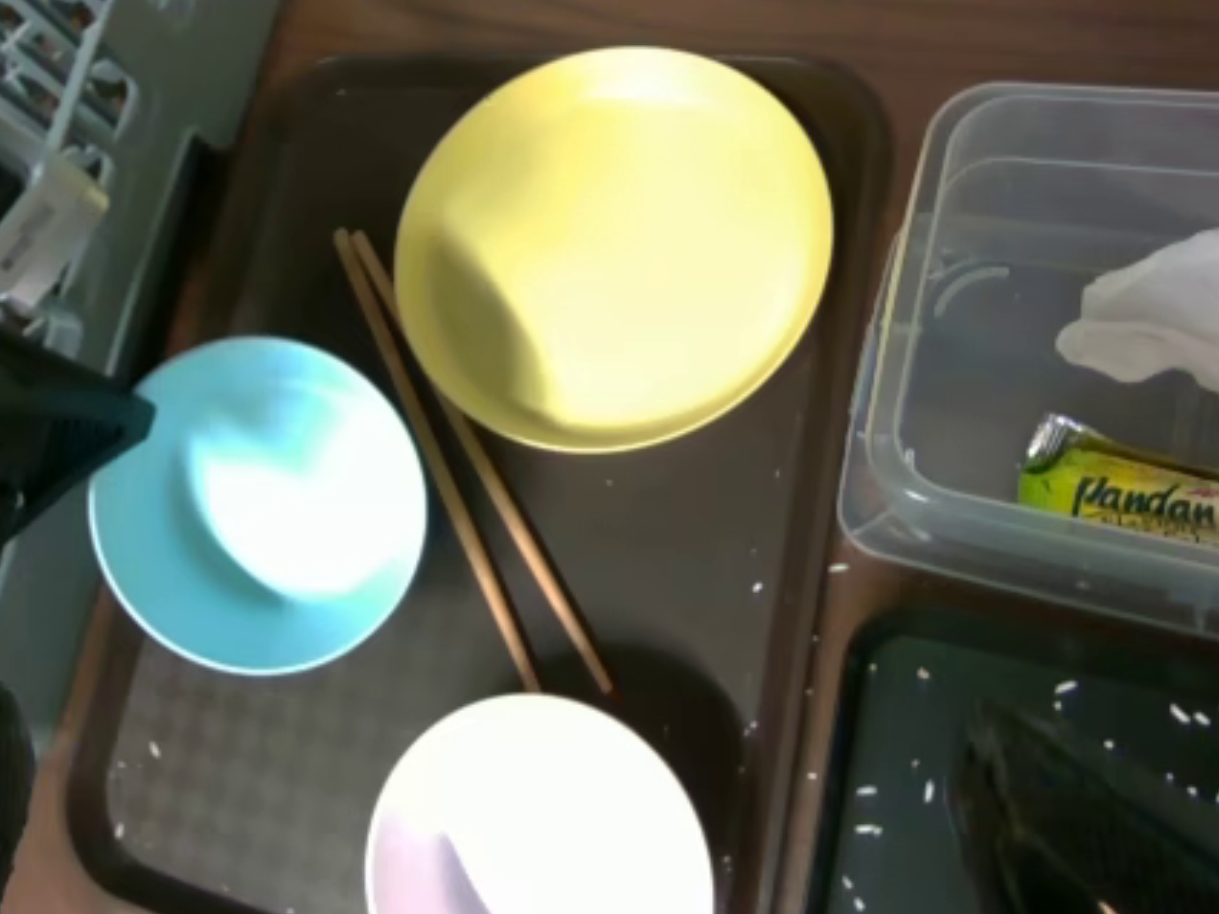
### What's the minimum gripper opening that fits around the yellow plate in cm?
18.4 centimeters

